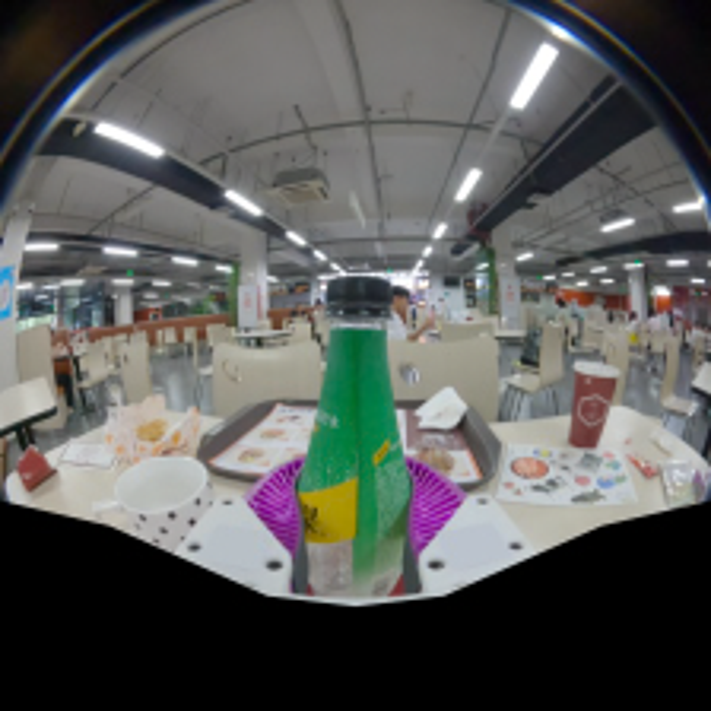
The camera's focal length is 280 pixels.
1. Which is further into the scene, point <392, 271> or point <198, 182>?
point <392, 271>
2. Which is closer to the camera if you compare point <509, 465> and point <372, 169>?
point <509, 465>
3. whats closer to the camera point <128, 363> or point <334, 119>
point <128, 363>
4. Estimate depth: point <226, 179>. Answer in m.
3.74
5. Distance, point <392, 271> to point <372, 169> (m)?
3.50
